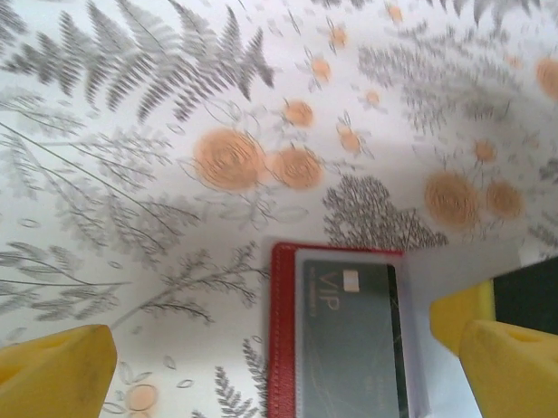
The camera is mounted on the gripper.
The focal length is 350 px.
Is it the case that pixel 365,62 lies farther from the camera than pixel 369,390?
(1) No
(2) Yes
(2) Yes
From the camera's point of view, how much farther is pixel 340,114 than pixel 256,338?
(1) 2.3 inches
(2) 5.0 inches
(1) 2.3 inches
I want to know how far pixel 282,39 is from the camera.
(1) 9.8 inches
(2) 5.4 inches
(1) 9.8 inches
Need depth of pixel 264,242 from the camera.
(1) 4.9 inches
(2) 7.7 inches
(2) 7.7 inches
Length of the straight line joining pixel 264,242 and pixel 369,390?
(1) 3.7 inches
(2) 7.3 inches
(1) 3.7 inches
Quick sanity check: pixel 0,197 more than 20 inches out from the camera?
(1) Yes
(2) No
(2) No
